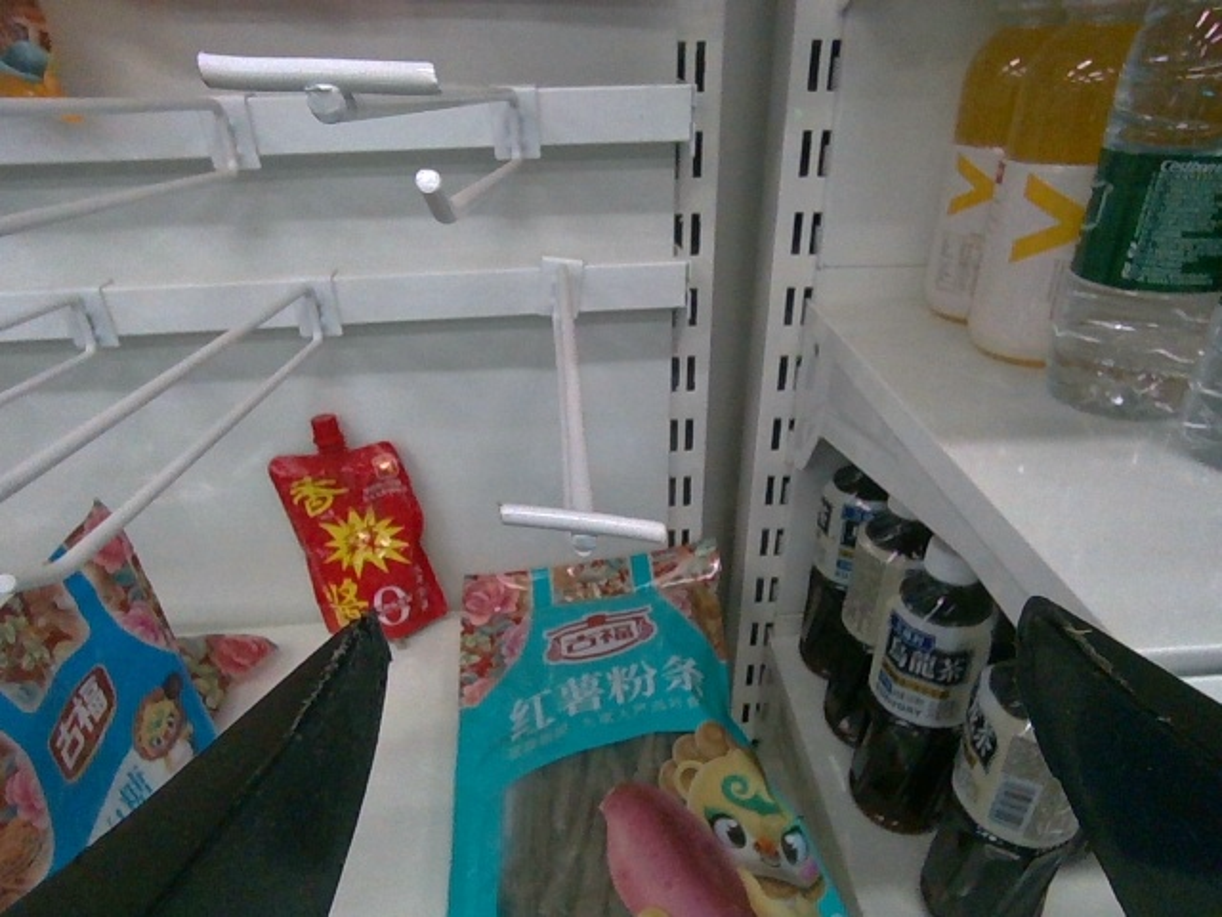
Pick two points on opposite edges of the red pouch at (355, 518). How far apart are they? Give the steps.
True size ≈ 17.4 cm
Endpoints: (318, 418), (399, 636)
Size in the image = √((399 − 318)² + (636 − 418)²) = 233 px
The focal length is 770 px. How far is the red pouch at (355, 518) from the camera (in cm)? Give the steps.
Distance = focal length × true size ÷ size in the image = 770 × 17.4 ÷ 233 = 57.5 cm
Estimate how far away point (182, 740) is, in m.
0.366
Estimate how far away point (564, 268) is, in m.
0.458
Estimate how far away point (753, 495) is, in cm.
60.3
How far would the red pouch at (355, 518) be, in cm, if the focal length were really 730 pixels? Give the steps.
Distance = focal length × true size ÷ size in the image = 730 × 17.4 ÷ 233 = 54.5 cm
